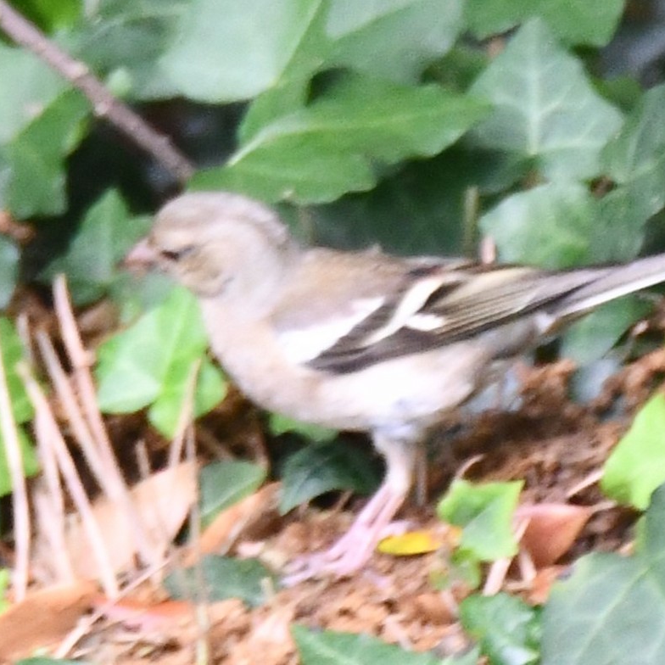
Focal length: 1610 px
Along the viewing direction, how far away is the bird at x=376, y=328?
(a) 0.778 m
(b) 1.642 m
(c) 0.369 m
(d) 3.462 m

(c) 0.369 m

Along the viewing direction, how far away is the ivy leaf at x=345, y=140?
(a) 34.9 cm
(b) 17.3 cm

(a) 34.9 cm

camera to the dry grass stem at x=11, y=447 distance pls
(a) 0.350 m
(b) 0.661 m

(a) 0.350 m

